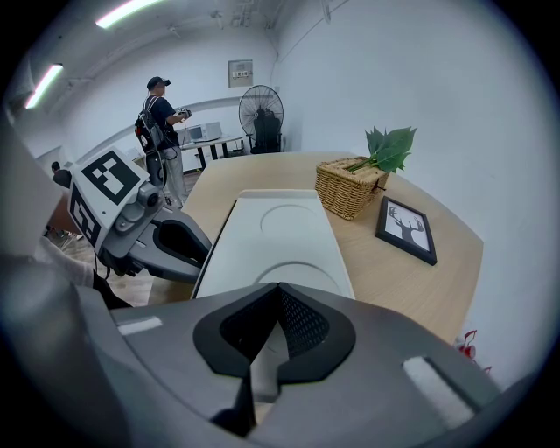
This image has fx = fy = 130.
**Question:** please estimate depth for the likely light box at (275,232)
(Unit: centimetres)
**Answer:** 16.1 centimetres.

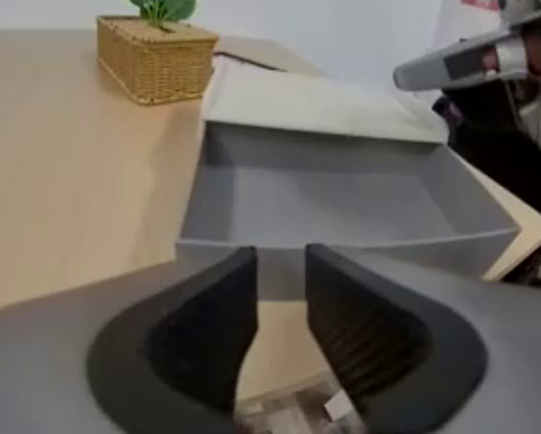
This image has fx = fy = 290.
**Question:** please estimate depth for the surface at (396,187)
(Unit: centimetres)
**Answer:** 29.0 centimetres.

